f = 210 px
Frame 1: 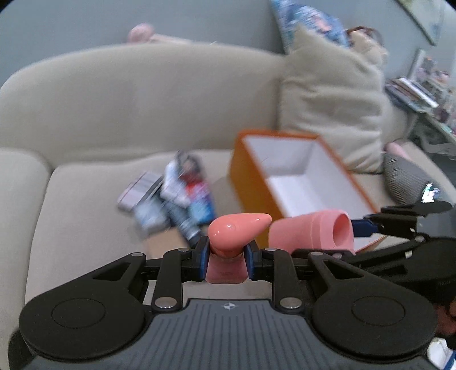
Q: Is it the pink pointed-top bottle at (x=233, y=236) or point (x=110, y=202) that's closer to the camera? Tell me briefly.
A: Going with the pink pointed-top bottle at (x=233, y=236).
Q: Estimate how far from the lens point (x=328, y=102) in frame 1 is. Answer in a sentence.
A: It's roughly 500 mm from the lens.
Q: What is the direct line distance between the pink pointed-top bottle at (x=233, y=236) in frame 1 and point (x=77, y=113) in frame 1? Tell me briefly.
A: approx 496 mm
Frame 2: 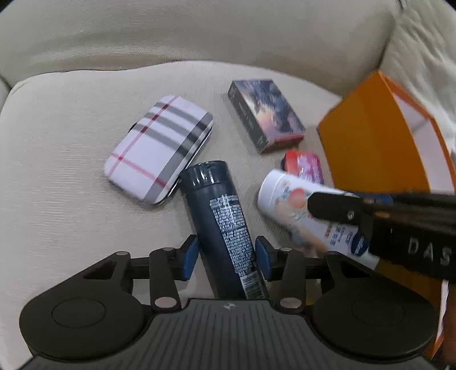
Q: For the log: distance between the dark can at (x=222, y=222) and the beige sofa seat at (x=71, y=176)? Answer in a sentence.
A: The distance is about 142 mm.
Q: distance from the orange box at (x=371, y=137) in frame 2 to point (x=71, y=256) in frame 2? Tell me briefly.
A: About 290 mm, straight-line.
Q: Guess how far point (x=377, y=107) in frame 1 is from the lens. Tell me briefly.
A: About 552 mm from the camera.
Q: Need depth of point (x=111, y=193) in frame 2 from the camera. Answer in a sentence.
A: It's roughly 157 mm from the lens.
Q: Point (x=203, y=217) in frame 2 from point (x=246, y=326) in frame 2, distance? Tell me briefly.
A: 89 mm or so.
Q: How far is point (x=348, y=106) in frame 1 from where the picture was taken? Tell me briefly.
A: Roughly 516 mm.
